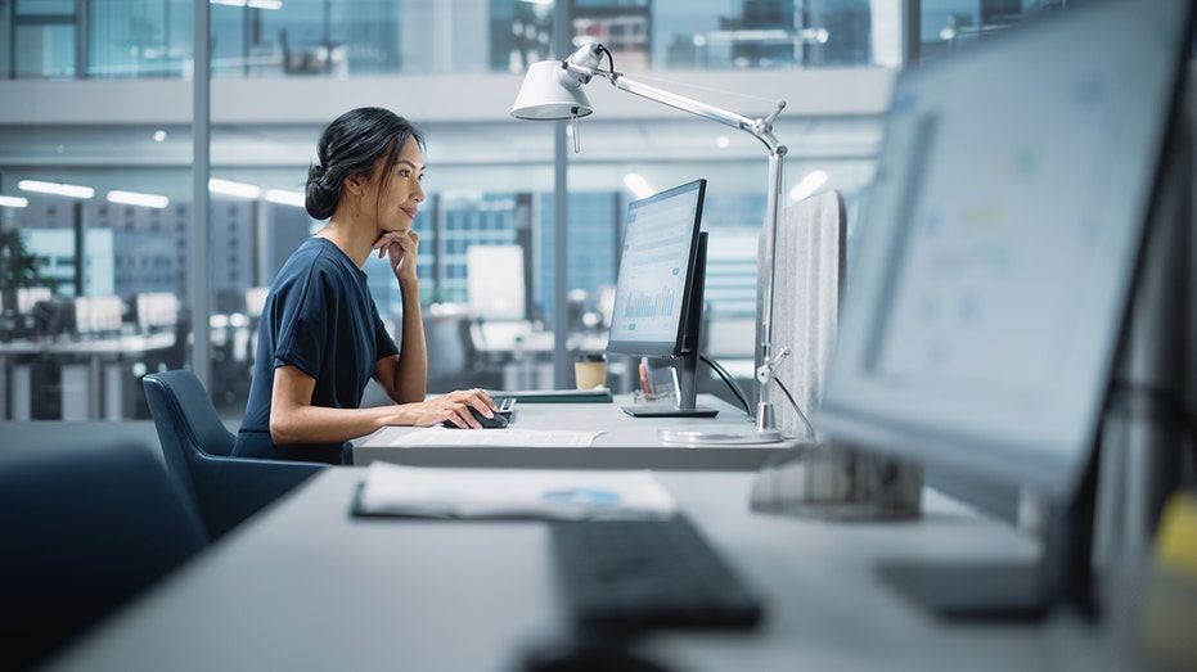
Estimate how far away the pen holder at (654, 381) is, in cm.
237.5
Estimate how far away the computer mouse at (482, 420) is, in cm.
183.2
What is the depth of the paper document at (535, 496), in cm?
101.9
